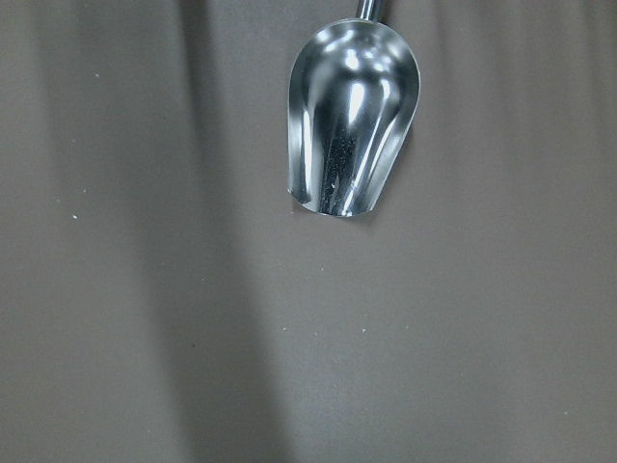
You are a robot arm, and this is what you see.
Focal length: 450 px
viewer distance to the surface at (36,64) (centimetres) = 36
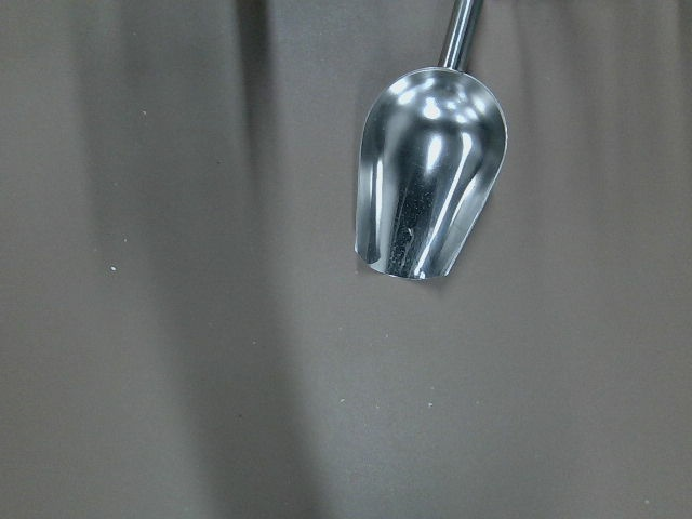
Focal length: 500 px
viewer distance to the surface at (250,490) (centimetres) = 39
